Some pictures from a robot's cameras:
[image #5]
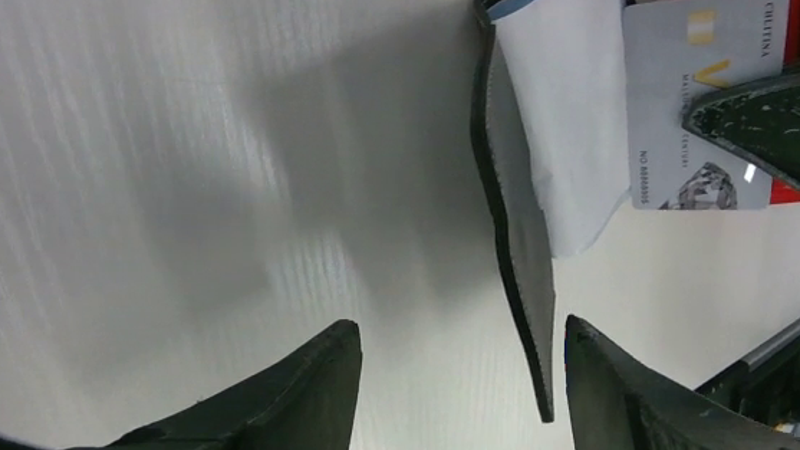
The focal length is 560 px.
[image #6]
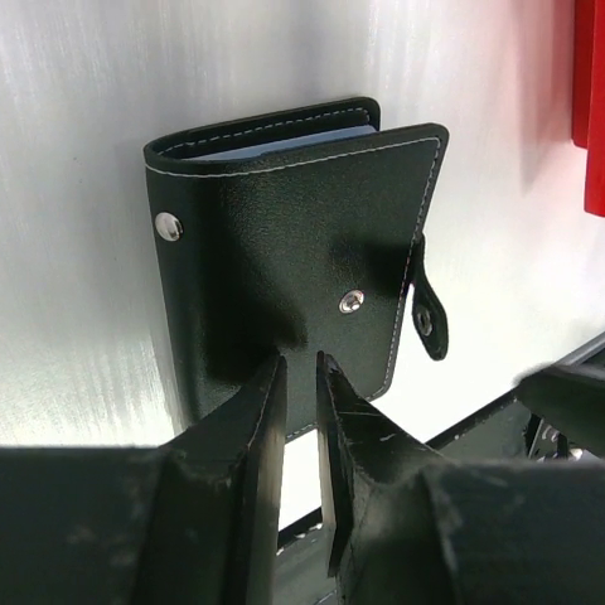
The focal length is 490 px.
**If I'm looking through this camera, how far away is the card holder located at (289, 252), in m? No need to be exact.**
Approx. 0.13 m.

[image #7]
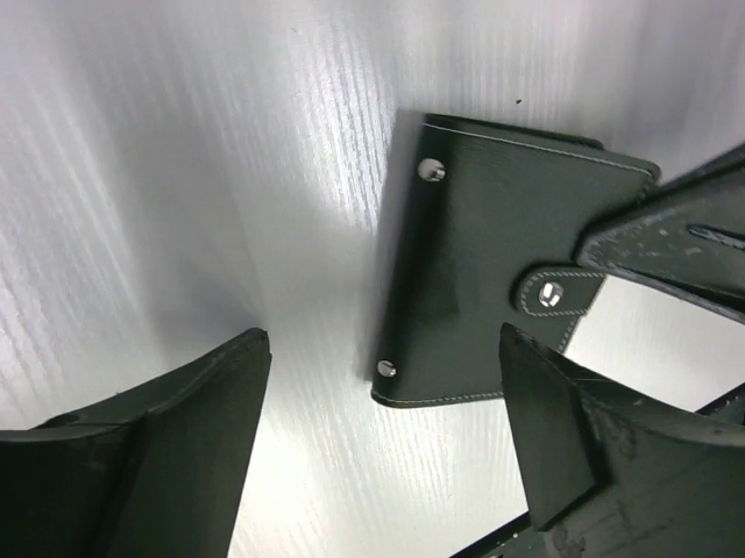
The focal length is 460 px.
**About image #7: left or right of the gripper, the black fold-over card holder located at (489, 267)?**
Right.

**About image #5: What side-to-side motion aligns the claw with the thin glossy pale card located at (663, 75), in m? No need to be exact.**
0.08 m to the right.

